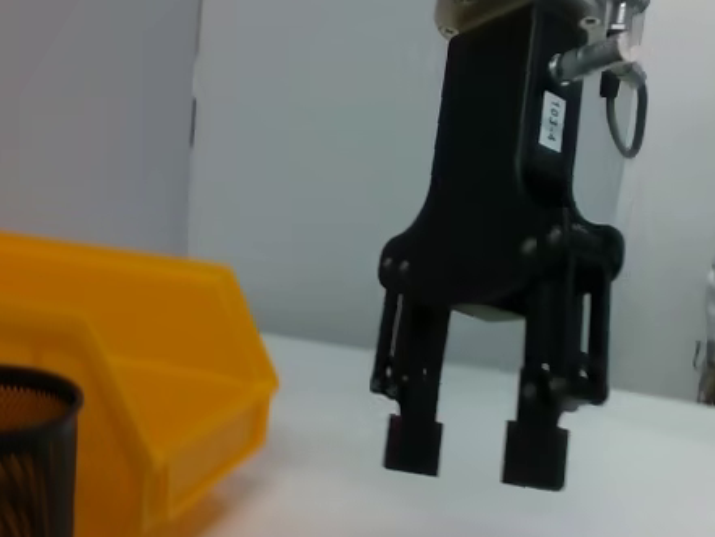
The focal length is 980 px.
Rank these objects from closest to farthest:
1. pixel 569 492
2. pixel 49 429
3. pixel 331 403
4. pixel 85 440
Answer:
pixel 49 429 → pixel 85 440 → pixel 569 492 → pixel 331 403

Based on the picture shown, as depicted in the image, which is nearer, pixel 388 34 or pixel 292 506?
pixel 292 506

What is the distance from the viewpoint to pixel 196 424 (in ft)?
1.497

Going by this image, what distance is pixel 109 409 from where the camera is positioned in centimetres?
40.9

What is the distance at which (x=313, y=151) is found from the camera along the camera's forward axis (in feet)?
2.973

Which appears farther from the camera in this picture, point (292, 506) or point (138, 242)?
point (138, 242)

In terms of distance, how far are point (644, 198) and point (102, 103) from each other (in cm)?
198.2

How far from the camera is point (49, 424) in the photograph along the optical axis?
0.323m

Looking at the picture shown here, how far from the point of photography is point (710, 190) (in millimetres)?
2458

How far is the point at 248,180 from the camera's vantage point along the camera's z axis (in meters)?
0.921

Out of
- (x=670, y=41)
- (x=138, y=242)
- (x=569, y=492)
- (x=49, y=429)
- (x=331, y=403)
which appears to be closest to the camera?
(x=49, y=429)

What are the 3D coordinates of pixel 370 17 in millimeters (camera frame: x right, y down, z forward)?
(12, -223, 880)

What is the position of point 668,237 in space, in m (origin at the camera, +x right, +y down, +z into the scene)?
(0.794, -0.079, 2.508)

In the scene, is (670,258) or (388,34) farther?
(670,258)

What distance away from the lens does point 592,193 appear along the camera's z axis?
886 mm

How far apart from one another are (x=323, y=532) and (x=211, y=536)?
0.181 feet

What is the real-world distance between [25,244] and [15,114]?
0.465 feet

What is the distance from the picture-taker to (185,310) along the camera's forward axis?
53.6 cm

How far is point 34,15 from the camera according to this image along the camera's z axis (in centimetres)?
67.1

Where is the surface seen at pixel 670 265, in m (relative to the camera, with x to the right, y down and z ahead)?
(0.801, -0.008, 2.515)

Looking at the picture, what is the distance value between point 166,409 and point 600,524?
0.245m

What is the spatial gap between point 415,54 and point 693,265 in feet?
5.942

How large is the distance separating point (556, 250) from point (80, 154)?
51.9cm
